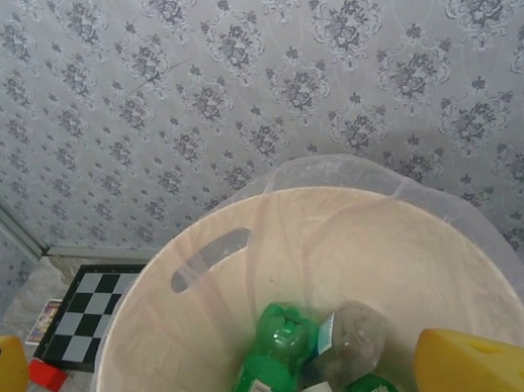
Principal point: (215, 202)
1. Report the 3D vector pointing from the gripper's fingertips to the green bottle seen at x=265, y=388. Axes: x right, y down, z forward. Units: cm.
[4.8, 14.7, 29.3]
